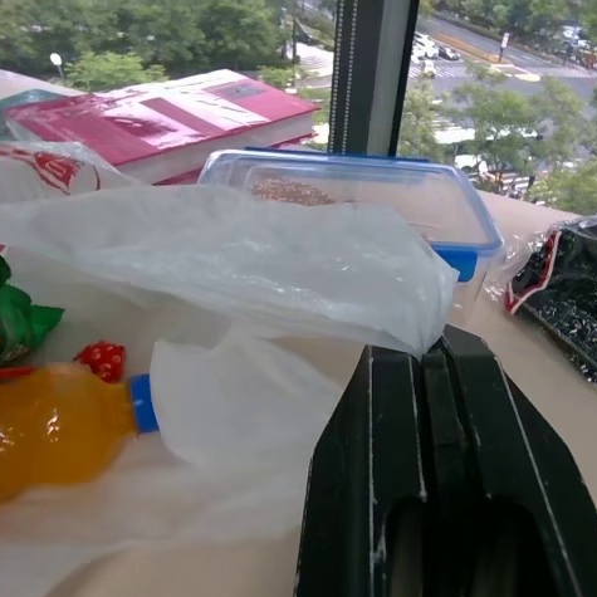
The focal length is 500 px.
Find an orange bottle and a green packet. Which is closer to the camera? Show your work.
Orange bottle: at (52, 426), depth: about 20.2 cm
Green packet: at (10, 327), depth: about 22.8 cm
Compare the depths: 20.2 < 22.8
Answer: orange bottle
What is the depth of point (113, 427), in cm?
22.3
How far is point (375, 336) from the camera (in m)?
0.087
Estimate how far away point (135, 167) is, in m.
0.428
